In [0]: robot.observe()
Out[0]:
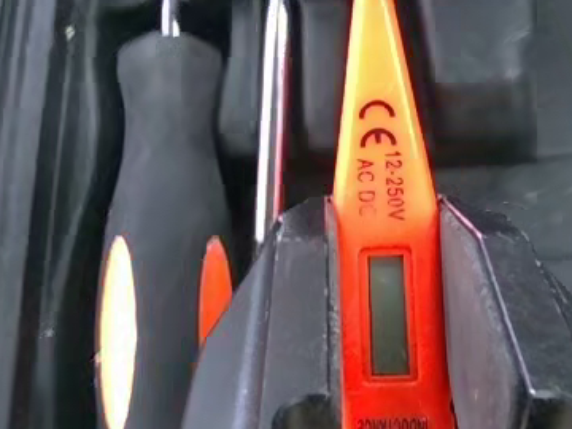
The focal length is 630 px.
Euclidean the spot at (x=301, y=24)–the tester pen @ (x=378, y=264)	52 mm
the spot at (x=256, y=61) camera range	118 mm
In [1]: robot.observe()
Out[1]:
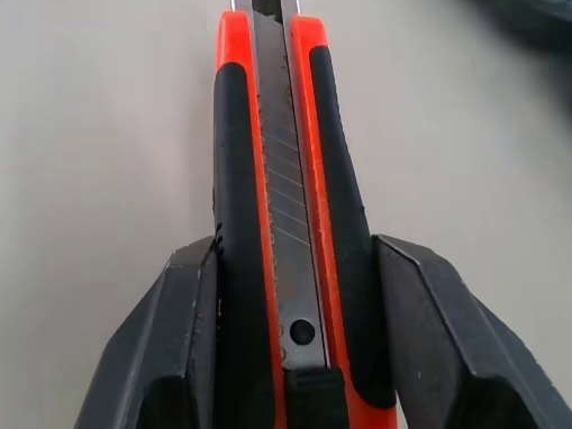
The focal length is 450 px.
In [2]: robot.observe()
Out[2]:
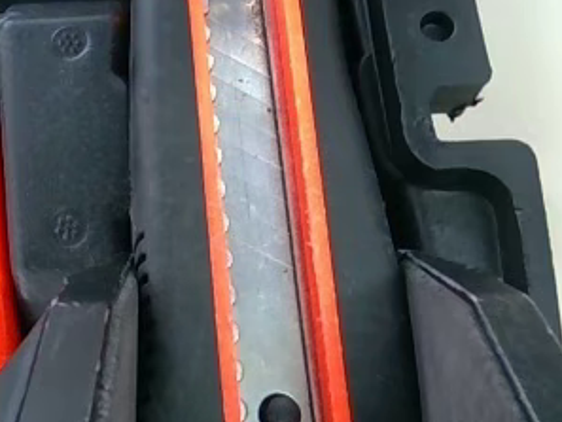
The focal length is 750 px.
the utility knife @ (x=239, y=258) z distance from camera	93 mm
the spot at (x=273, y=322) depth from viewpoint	91 mm
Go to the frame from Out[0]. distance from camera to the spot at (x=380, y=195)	94 mm
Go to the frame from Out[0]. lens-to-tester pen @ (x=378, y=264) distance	91 mm
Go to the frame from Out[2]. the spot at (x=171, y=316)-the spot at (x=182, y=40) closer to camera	The spot at (x=171, y=316)
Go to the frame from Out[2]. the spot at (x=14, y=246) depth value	102 mm
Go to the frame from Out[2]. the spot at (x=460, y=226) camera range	108 mm
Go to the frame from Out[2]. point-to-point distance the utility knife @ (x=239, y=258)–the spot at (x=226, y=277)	4 mm
